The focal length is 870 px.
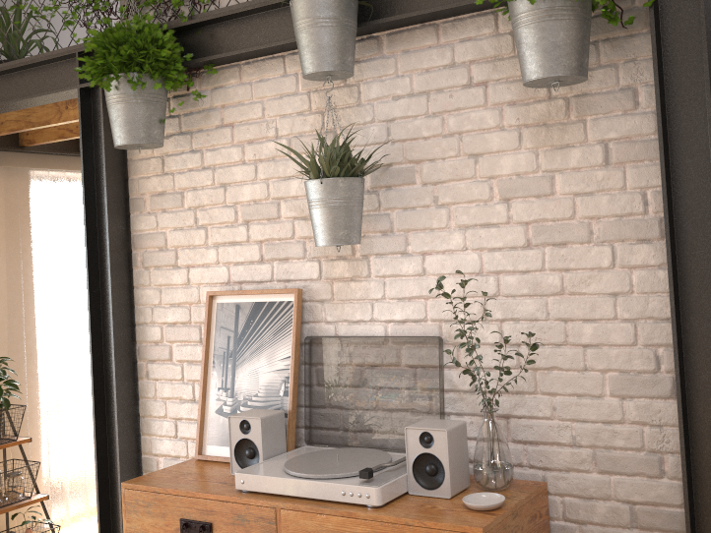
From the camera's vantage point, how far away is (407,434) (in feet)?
8.10

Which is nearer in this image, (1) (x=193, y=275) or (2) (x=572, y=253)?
(2) (x=572, y=253)

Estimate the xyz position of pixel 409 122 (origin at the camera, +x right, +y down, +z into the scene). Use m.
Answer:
(0.17, -0.45, 2.72)

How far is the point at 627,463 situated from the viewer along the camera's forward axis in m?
2.40

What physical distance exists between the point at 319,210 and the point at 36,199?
3364 mm

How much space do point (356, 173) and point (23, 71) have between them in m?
1.84

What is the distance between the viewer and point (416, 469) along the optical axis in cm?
247

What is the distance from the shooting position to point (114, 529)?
3.49 meters

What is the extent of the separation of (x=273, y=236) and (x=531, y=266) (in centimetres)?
96

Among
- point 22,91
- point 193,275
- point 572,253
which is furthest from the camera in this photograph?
point 22,91

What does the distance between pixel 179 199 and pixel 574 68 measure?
65.1 inches

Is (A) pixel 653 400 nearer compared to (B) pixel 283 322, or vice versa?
(A) pixel 653 400

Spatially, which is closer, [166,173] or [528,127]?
[528,127]

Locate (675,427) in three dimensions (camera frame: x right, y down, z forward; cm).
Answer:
(85, 43, 232)

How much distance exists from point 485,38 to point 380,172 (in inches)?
21.3

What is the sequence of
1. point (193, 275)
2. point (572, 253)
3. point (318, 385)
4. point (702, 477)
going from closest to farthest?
point (702, 477)
point (572, 253)
point (318, 385)
point (193, 275)

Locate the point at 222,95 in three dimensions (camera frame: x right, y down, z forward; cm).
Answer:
(-48, -62, 315)

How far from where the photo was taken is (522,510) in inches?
92.4

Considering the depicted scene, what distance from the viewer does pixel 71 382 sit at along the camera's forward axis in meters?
5.53

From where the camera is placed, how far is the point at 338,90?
9.41 ft

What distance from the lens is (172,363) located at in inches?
132

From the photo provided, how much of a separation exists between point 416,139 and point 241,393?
106cm

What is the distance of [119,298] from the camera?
11.2ft
